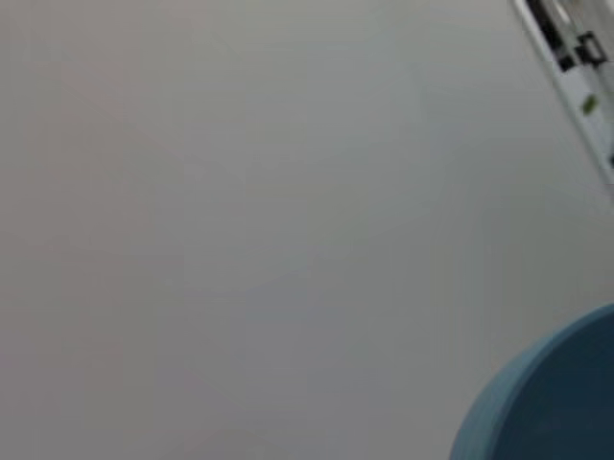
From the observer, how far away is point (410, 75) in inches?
29.30

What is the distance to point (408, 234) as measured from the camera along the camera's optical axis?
638mm

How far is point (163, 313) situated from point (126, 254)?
57 millimetres

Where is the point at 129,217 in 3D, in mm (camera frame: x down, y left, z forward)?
(-13, 142, 490)

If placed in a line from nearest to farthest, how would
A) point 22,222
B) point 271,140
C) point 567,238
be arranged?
point 22,222
point 271,140
point 567,238

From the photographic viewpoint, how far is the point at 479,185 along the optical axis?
726 mm

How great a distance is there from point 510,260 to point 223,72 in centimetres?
40.3

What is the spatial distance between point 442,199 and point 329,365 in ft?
0.869

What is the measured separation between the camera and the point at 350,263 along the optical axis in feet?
1.916

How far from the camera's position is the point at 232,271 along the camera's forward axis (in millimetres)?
518

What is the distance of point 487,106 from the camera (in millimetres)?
800

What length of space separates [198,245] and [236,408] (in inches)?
5.57

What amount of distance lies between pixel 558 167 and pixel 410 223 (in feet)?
1.059

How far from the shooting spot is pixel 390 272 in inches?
23.86

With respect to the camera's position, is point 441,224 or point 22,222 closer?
point 22,222

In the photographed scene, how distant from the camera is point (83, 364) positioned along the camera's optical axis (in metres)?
0.431

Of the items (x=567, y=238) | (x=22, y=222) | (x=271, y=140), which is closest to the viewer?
(x=22, y=222)

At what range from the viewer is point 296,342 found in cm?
52.0

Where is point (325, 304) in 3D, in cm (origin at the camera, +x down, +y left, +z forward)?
(6.8, -2.4, 55.0)

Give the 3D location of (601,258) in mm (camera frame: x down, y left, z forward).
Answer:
(35, -413, 812)

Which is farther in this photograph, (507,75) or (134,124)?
(507,75)

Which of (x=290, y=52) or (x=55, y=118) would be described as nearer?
(x=55, y=118)

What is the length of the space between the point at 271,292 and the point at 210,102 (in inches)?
7.77
